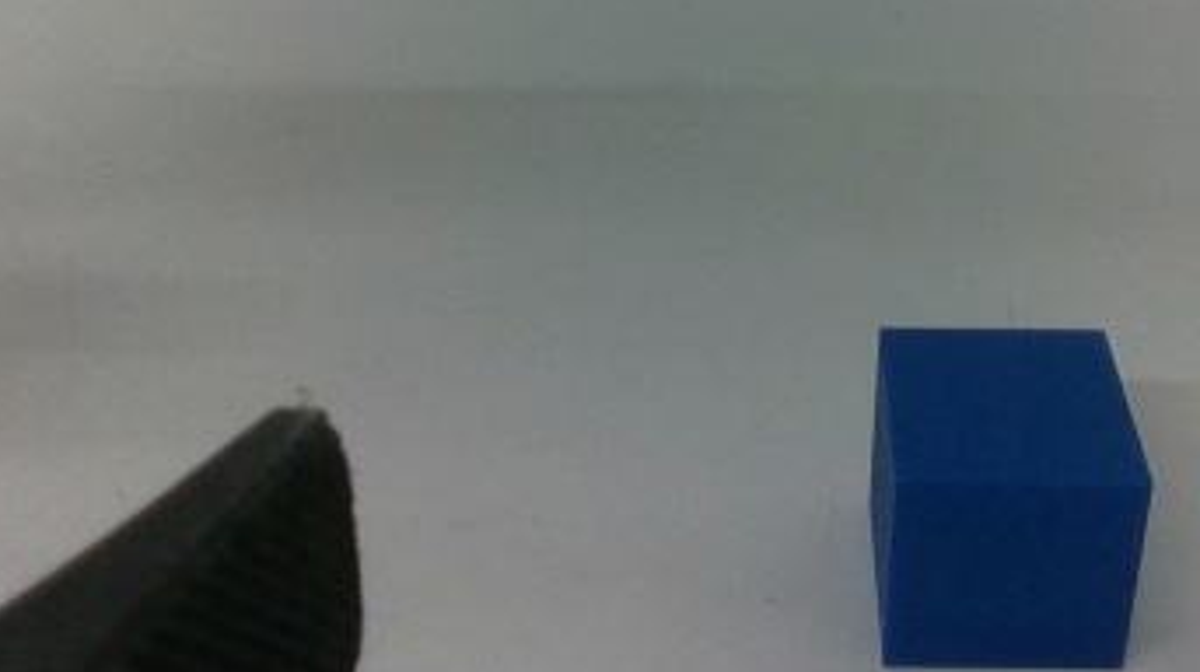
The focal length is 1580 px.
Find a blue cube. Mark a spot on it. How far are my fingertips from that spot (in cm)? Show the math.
Where the fingertips would meet: pixel (830, 543), depth: about 11.9 cm
Blue cube: pixel (1009, 453), depth: about 30.9 cm
Ahead = object depth - fingertip depth = 30.9 - 11.9 = 19.0 cm
Right of the fingertips: about 4.7 cm
Down from the fingertips: about 3.4 cm
Distance = sqrt(ahead^2 + right^2 + down^2) = sqrt(19.0^2 + 4.7^2 + 3.4^2) = 19.9 cm
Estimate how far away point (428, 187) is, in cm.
49.7
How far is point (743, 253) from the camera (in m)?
0.467
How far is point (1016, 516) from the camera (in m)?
0.305
